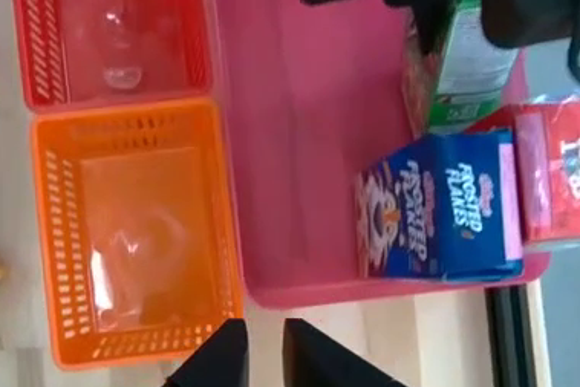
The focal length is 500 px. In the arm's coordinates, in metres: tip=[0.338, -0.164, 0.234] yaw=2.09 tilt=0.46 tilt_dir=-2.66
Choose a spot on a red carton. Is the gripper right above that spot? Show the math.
Red carton: pixel (562, 169)
Spot straight below the gripper: (238, 322)
Gap right in the image ~ 0.147 m
Gap up in the image ~ 0.075 m
Image right, in the arm's axes = (cos(yaw), sin(yaw)) = (cos(2.09), sin(2.09)) = (-0.496, 0.868)
Image up, in the arm's axes = (-sin(yaw), cos(yaw)) = (-0.868, -0.496)
Move = gap right * image right + gap up * image up = 0.147 * (-0.496, 0.868) + 0.075 * (-0.868, -0.496) = (-0.138, 0.090) m
Goal = tip + move = (0.338, -0.164) + (-0.138, 0.090) = (0.200, -0.074) m
Length of the move = sqrt((-0.138)**2 + 0.090**2) = 0.165 m
Lined up (within 0.02 m)? 0.165 >= 0.02, so no
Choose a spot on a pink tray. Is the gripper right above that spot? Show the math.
Pink tray: pixel (323, 170)
Spot straight below the gripper: (238, 322)
Gap right in the image ~ 0.061 m
Gap up in the image ~ 0.108 m
Image right, in the arm's axes = (cos(yaw), sin(yaw)) = (cos(2.09), sin(2.09)) = (-0.496, 0.868)
Image up, in the arm's axes = (-sin(yaw), cos(yaw)) = (-0.868, -0.496)
Move = gap right * image right + gap up * image up = 0.061 * (-0.496, 0.868) + 0.108 * (-0.868, -0.496) = (-0.124, -0.001) m
Goal = tip + move = (0.338, -0.164) + (-0.124, -0.001) = (0.214, -0.165) m
Length of the move = sqrt((-0.124)**2 + (-0.001)**2) = 0.124 m
Lined up (within 0.02 m)? 0.124 >= 0.02, so no
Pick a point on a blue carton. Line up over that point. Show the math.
Blue carton: pixel (438, 202)
Spot straight below the gripper: (238, 322)
Gap right in the image ~ 0.090 m
Gap up in the image ~ 0.059 m
Image right, in the arm's axes = (cos(yaw), sin(yaw)) = (cos(2.09), sin(2.09)) = (-0.496, 0.868)
Image up, in the arm's axes = (-sin(yaw), cos(yaw)) = (-0.868, -0.496)
Move = gap right * image right + gap up * image up = 0.090 * (-0.496, 0.868) + 0.059 * (-0.868, -0.496) = (-0.096, 0.049) m
Goal = tip + move = (0.338, -0.164) + (-0.096, 0.049) = (0.242, -0.115) m
Length of the move = sqrt((-0.096)**2 + 0.049**2) = 0.108 m
Already lined up (within 0.02 m)? 0.108 >= 0.02, so no
